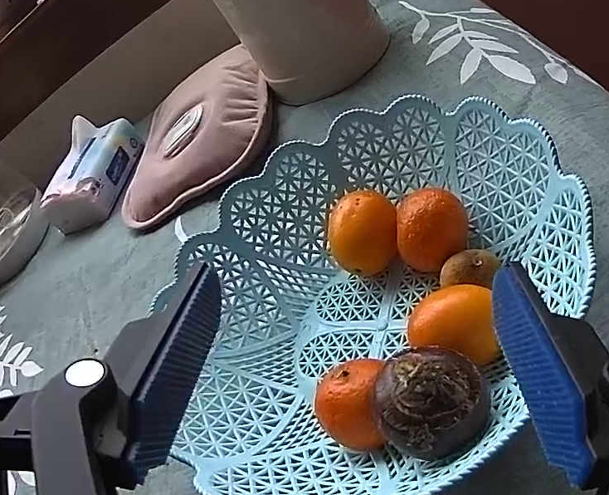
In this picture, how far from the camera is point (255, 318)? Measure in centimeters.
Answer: around 28.6 centimetres
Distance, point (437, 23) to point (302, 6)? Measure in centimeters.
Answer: around 12.0 centimetres
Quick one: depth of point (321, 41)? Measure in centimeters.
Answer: around 40.7 centimetres
